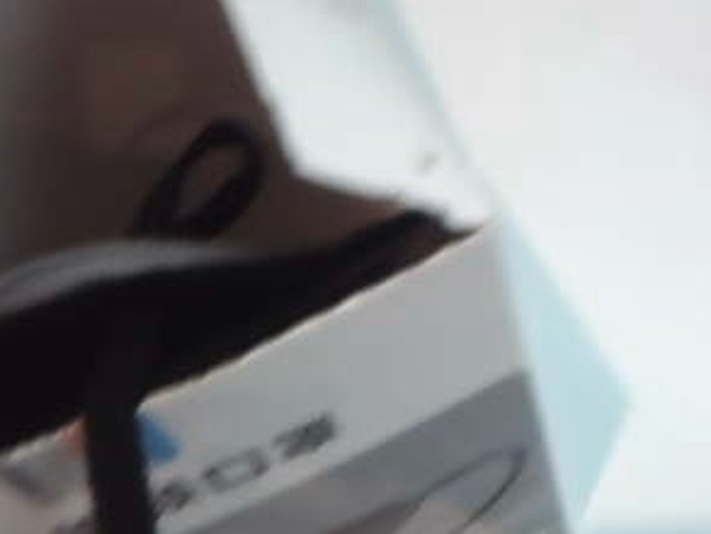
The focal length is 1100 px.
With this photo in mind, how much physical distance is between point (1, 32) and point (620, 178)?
7.40 inches

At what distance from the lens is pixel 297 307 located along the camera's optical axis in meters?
0.138

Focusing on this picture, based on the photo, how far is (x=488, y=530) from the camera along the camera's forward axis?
9.00 inches

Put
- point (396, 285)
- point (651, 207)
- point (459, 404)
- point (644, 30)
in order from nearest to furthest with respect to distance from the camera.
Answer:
1. point (396, 285)
2. point (459, 404)
3. point (651, 207)
4. point (644, 30)

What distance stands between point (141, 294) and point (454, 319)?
0.041 meters

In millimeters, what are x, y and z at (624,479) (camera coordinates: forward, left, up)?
(276, -68, -54)

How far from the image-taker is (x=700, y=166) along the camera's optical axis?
1.027 ft

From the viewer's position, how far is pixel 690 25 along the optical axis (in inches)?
13.28

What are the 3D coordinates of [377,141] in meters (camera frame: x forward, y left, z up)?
(0.132, -0.003, 0.015)

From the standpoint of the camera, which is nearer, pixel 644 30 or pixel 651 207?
pixel 651 207

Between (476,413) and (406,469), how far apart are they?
0.017 metres

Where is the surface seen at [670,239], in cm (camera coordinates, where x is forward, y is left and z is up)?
(30.4, -8.8, 0.8)

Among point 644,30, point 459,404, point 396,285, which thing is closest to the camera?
point 396,285

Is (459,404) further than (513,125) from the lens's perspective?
No

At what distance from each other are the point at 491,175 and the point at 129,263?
20.2 cm

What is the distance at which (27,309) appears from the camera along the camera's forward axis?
14.3 cm

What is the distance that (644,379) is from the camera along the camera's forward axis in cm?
28.6

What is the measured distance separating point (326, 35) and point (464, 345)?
4.6cm

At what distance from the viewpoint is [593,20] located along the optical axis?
348mm

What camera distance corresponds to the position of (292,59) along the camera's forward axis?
0.132m

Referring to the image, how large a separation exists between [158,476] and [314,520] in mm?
43

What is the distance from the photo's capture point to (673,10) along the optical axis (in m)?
0.342
